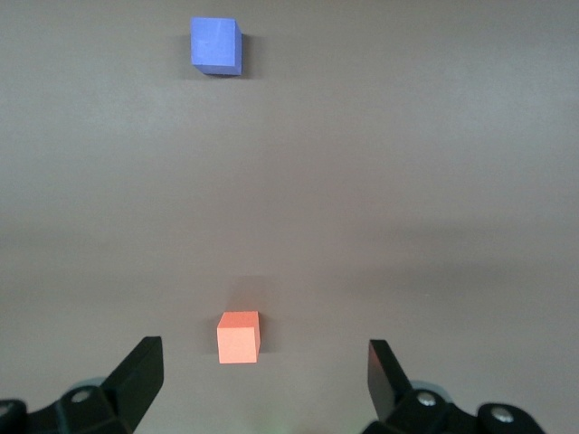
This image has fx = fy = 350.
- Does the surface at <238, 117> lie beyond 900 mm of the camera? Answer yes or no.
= no
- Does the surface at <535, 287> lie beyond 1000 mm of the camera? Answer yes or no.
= no
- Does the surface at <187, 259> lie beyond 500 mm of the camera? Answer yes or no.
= yes
